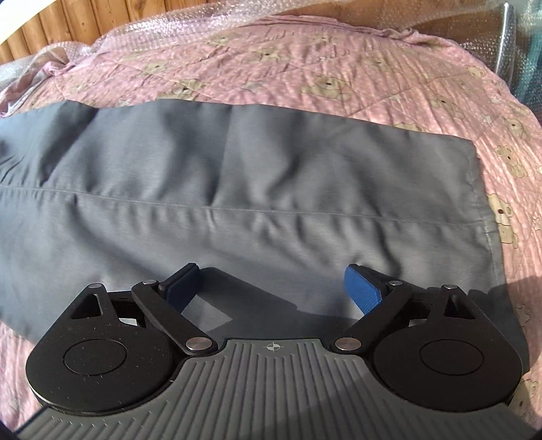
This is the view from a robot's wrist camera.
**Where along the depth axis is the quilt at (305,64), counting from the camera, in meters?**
0.268 meters, roughly.

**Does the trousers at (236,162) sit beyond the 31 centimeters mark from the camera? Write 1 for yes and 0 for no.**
0

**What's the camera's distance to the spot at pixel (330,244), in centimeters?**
15.0 centimeters, roughly.

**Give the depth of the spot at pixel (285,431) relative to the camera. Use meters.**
Estimated at 0.034 meters.

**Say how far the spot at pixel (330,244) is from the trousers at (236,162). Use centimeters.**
Approximately 8.7 centimeters.

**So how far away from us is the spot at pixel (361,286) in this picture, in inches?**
4.0 inches, roughly.

